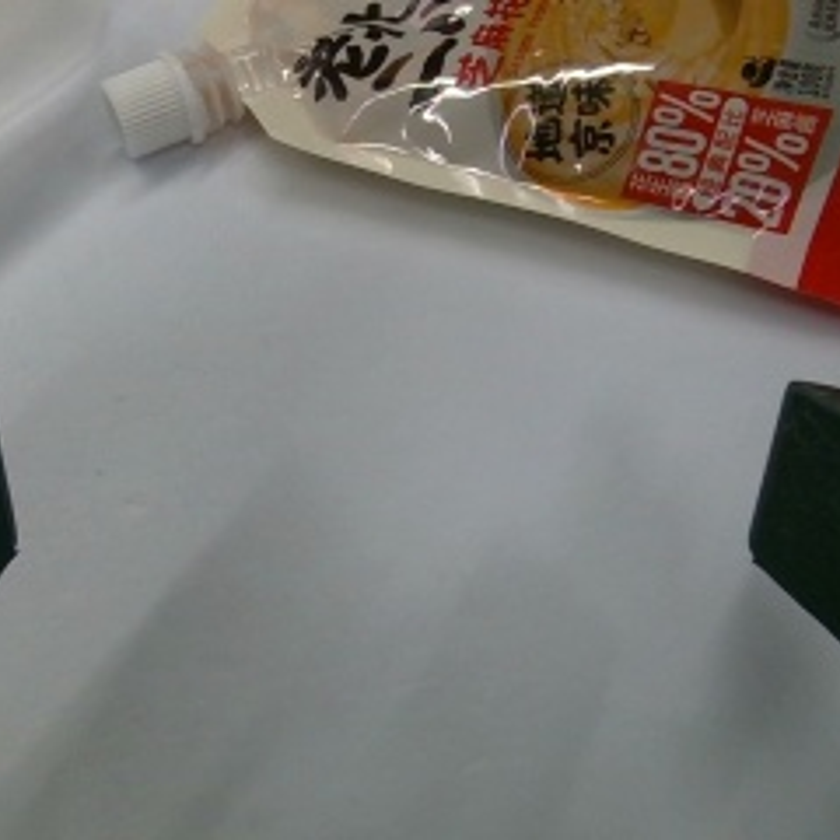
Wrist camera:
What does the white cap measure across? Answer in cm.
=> The white cap: about 1.8 centimetres.
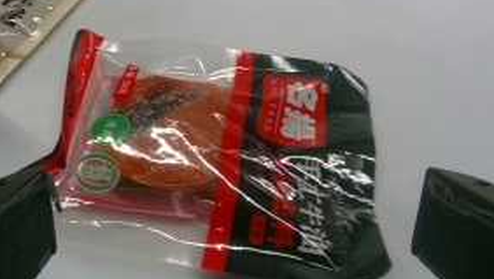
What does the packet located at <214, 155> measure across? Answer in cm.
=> The packet located at <214, 155>: about 13.5 centimetres.
